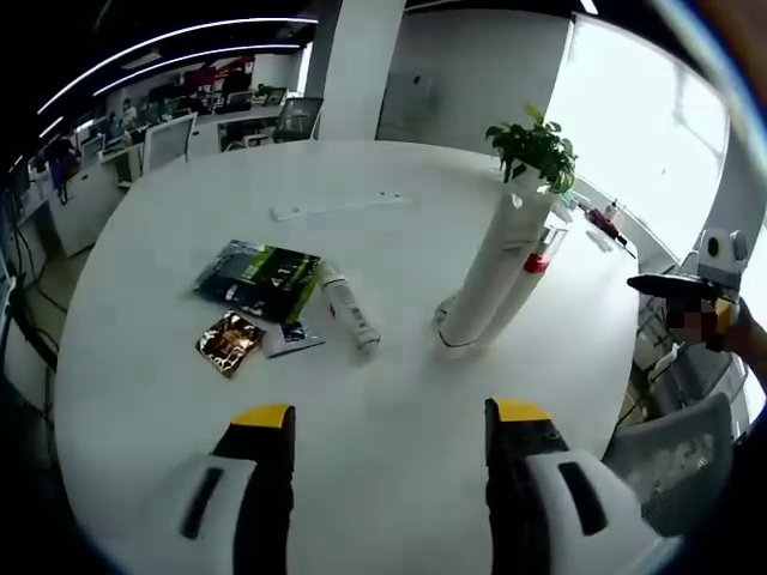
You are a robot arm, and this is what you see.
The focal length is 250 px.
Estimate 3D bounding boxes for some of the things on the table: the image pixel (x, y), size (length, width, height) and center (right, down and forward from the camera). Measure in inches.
- white tube: [337, 291], [4.9, 1.0, 1.1], [-1.8, 0.7, 10.6] in

